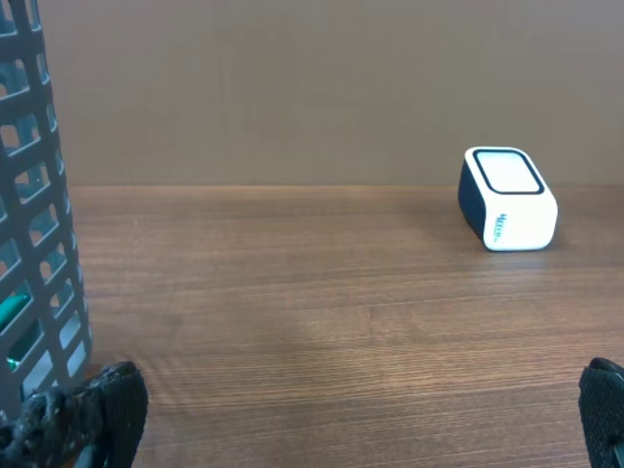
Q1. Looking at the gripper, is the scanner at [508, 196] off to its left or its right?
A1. right

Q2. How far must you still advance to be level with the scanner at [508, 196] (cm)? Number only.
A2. 37.5

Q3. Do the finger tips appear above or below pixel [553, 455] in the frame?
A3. above

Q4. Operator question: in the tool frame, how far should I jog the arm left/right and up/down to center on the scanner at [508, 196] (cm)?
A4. 16.2 to the right; 9.9 down

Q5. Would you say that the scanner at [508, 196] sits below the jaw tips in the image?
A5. no

